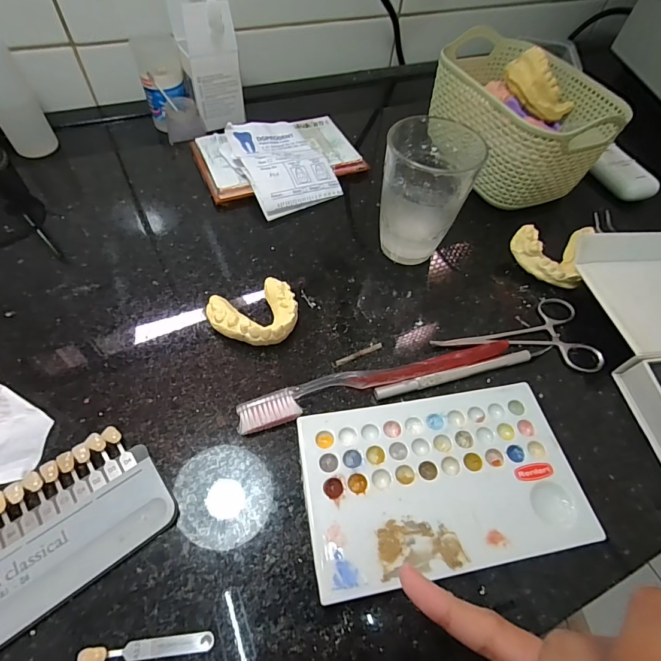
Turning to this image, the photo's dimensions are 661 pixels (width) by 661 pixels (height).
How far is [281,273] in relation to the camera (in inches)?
12.24

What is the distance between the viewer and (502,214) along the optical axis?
37.1cm

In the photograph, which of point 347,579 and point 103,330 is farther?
point 103,330

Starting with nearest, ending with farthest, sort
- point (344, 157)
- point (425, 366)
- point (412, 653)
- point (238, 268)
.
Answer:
point (412, 653)
point (425, 366)
point (238, 268)
point (344, 157)

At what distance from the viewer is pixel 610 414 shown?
260 millimetres

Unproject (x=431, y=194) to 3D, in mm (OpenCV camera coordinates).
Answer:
(67, -90, 258)

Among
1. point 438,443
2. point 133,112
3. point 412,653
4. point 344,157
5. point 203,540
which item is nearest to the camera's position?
point 412,653

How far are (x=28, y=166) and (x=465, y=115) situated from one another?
45.3 centimetres

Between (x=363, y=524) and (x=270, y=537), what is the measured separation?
5.0cm

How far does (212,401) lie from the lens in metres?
0.247

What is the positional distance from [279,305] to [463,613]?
20.3 cm

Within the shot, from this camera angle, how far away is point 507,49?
0.403 metres

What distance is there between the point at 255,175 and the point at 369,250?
0.118 metres

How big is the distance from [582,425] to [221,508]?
23.0 cm

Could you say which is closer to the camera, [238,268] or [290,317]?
[290,317]

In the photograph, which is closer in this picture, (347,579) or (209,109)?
(347,579)

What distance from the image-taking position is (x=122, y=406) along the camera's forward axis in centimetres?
24.2

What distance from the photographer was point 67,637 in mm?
179

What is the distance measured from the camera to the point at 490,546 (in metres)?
0.202

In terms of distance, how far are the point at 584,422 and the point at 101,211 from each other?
0.545m

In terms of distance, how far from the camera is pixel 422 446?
0.756ft

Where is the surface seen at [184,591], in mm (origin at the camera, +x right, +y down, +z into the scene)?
(-72, 128, 191)

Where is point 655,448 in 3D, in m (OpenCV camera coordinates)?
(0.206, 0.075, 0.246)
